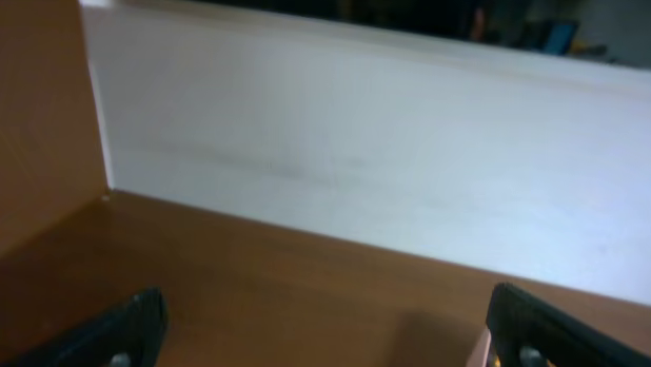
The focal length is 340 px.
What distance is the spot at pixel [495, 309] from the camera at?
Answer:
Approximately 9 centimeters
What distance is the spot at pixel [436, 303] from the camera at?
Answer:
Approximately 56 centimeters
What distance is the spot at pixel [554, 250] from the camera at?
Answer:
Approximately 62 centimeters
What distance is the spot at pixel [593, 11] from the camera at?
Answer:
Approximately 50 centimeters
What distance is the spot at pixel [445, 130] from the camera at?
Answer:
Approximately 56 centimeters
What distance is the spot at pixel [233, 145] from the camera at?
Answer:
Approximately 65 centimeters
